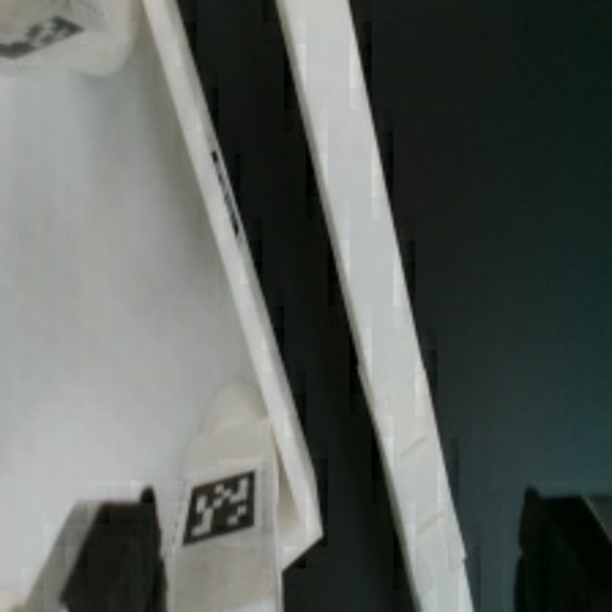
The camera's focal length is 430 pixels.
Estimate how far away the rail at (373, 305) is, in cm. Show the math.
True span: about 2.4 cm
Endpoints: (347, 311), (409, 298)
Span in the image = sqrt((409 - 347)^2 + (311 - 298)^2) = 63 px
Distance = focal length * true span / span in the image = 430 * 2.4 / 63 = 16.4 cm
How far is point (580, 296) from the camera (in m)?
0.202
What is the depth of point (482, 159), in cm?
18.8
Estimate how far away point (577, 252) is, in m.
0.199
